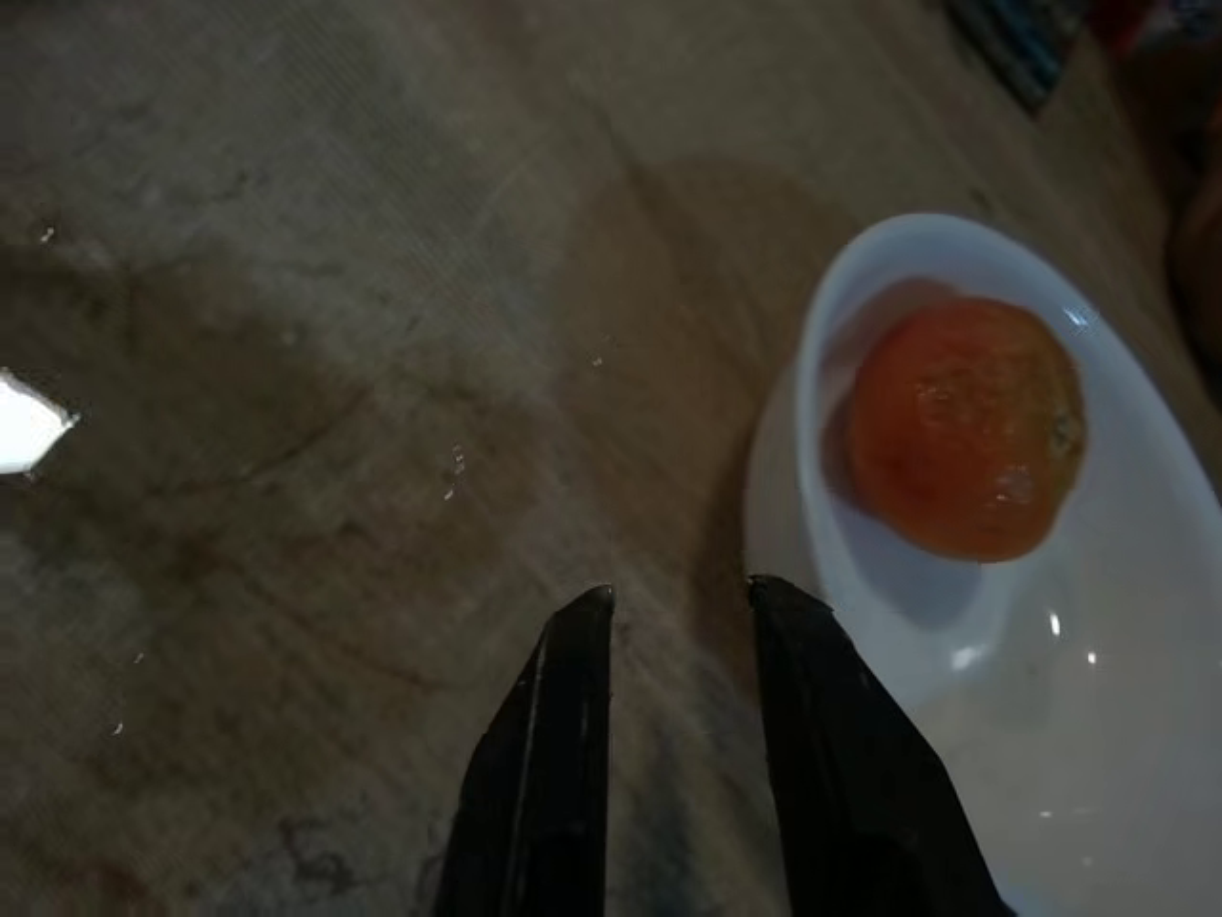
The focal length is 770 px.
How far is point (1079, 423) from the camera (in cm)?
17.4
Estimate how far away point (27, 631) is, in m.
0.10
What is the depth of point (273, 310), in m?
0.13
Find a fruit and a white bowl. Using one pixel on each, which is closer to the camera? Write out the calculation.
Fruit: at (965, 405), depth ≈ 16.5 cm
White bowl: at (1058, 673), depth ≈ 21.0 cm
Comparison: 16.5 < 21.0
Answer: fruit
